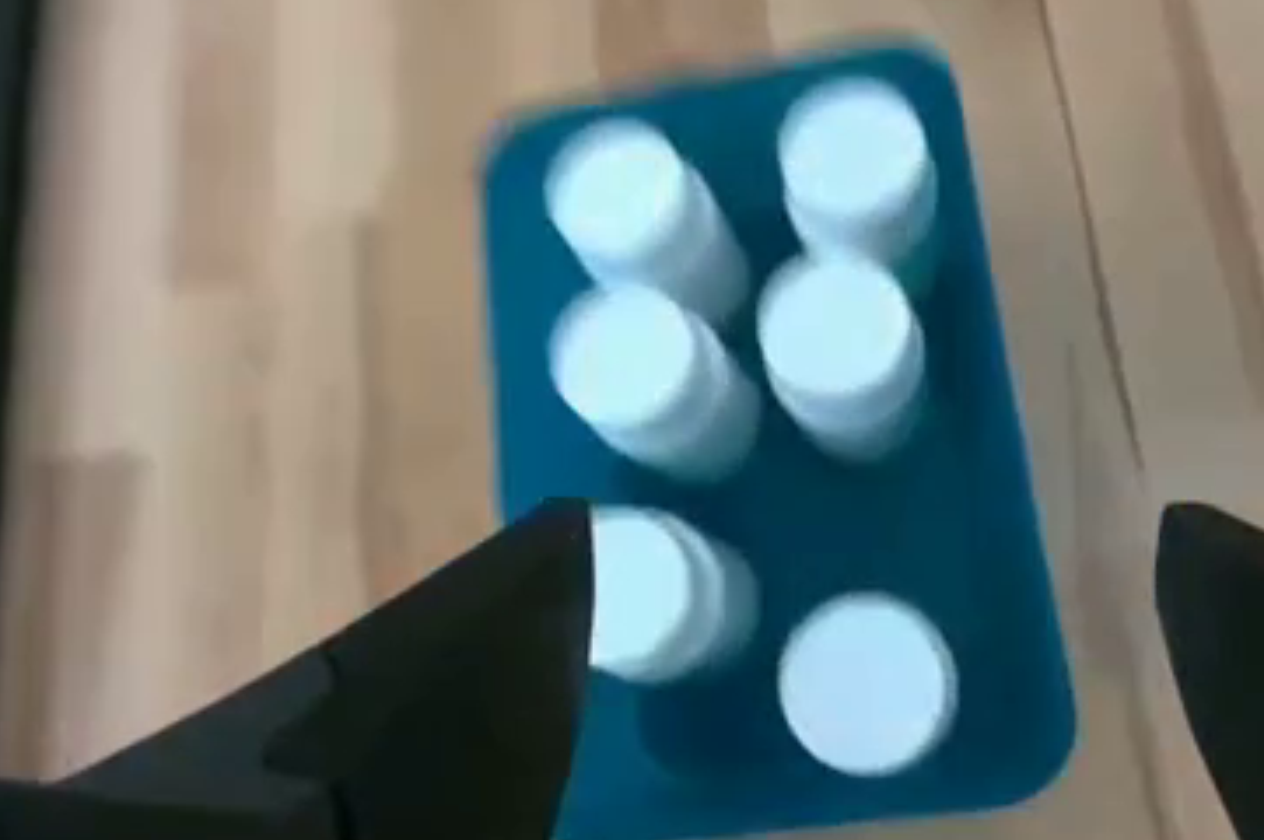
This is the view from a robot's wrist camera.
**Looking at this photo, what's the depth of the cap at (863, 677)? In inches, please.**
Estimated at 9.5 in.

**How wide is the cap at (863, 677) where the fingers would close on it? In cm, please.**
I'd estimate 3.7 cm.

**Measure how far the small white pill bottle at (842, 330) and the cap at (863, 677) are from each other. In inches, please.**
Roughly 3.1 in.

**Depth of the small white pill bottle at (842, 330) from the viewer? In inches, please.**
10.4 in, roughly.

